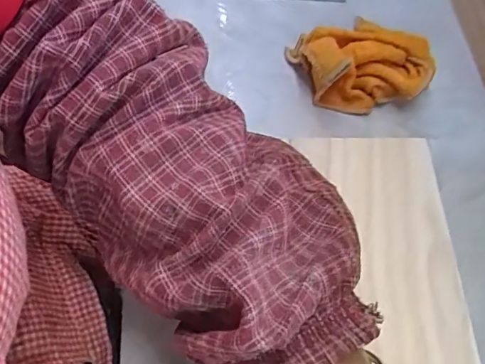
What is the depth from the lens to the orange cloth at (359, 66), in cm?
38.8
